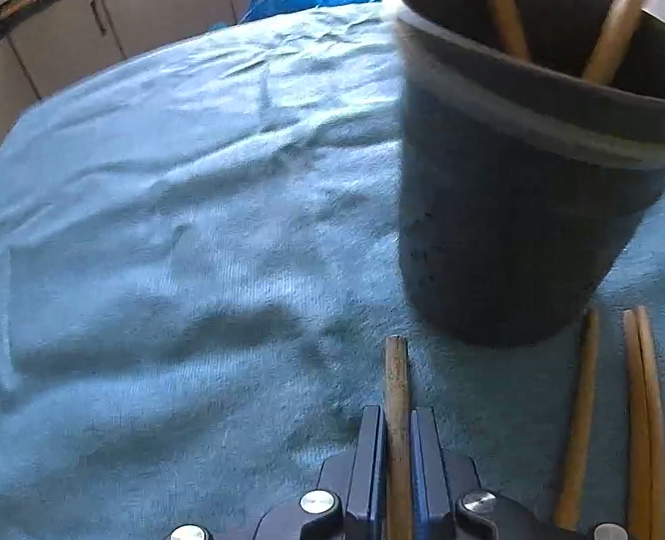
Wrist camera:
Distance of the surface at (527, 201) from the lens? 7.7 cm.
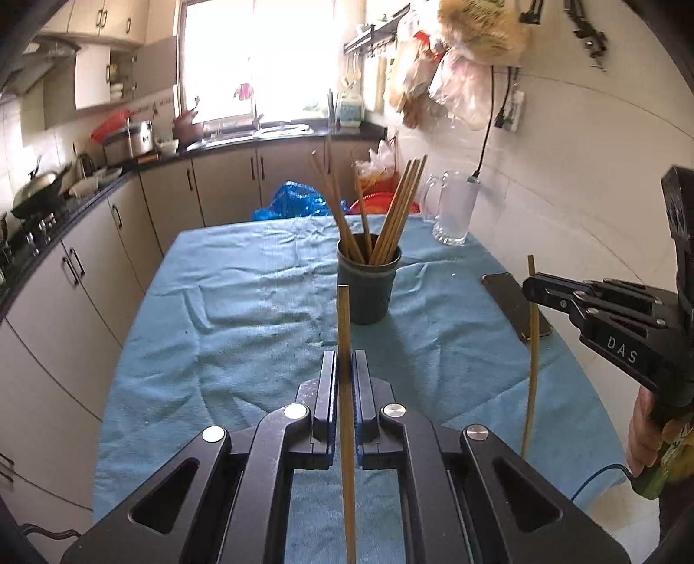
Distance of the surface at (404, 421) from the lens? 7.3 cm.
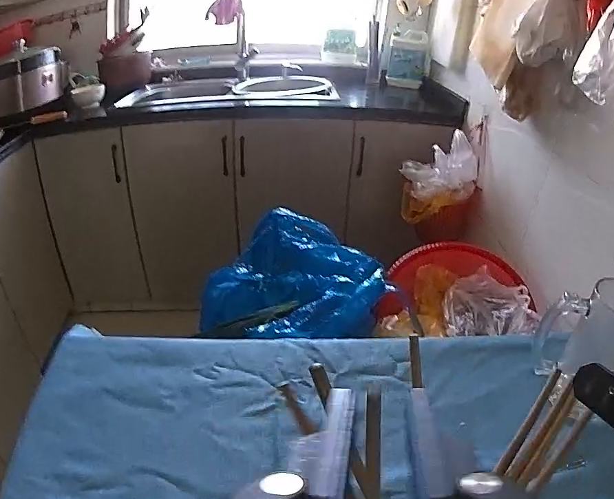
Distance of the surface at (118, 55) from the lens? 140.3 cm.
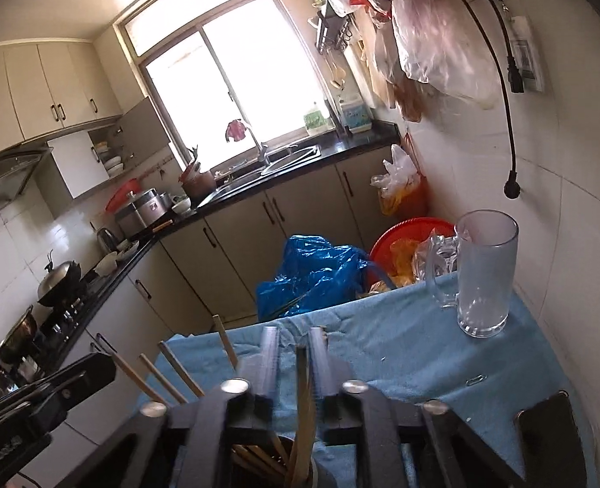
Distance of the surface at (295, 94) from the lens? 162.6 cm.
